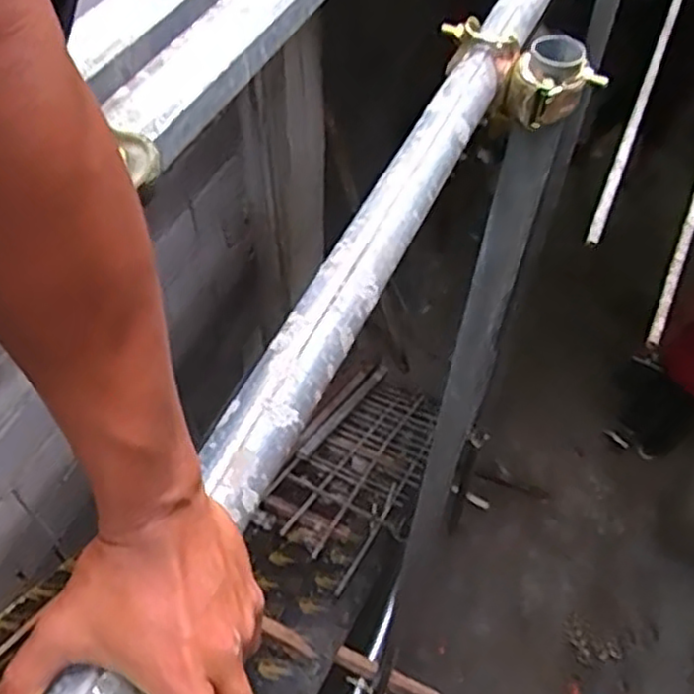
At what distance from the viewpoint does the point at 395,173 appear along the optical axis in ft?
1.892

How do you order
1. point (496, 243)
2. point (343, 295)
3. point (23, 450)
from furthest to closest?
point (23, 450), point (496, 243), point (343, 295)

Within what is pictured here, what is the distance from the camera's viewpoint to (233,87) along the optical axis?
2.509 feet

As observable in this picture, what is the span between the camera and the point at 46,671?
32.8cm

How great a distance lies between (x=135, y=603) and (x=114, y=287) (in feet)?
0.507

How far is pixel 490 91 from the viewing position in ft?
2.230

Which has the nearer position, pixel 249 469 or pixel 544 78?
pixel 249 469

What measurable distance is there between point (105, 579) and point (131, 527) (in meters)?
0.028

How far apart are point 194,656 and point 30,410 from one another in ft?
7.100

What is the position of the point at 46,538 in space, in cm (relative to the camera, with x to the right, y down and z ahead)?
(-110.2, 70.1, 260.3)

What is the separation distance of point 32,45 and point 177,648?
0.256 metres

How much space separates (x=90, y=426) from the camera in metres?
0.303

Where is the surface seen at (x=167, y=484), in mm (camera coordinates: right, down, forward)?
(-84, 64, 333)

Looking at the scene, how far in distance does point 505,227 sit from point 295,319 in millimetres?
424

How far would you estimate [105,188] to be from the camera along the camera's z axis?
0.253 metres

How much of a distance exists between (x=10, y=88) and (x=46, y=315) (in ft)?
0.276

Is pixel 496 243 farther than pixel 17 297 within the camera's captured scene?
Yes

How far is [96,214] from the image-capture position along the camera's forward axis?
0.252 meters

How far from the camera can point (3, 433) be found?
7.193 feet

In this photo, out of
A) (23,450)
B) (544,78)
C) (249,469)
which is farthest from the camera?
(23,450)

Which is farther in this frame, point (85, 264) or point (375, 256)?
point (375, 256)

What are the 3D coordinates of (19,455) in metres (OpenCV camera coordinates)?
(-1.071, 0.355, 2.303)

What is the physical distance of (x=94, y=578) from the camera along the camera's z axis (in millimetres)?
338
